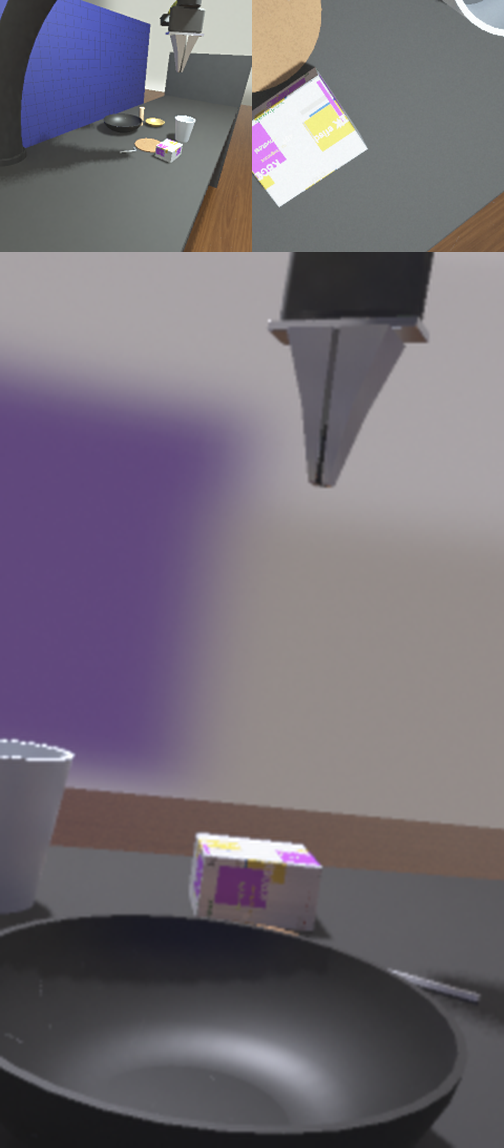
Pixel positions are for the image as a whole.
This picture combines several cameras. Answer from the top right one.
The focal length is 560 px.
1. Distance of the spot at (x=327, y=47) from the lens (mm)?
around 381 mm
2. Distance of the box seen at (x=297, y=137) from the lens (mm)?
around 352 mm
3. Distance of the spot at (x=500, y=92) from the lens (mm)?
around 407 mm
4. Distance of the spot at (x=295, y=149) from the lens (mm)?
around 353 mm
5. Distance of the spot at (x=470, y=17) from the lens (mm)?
around 304 mm
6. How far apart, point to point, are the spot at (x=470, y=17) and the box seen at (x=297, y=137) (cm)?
around 12.5 cm
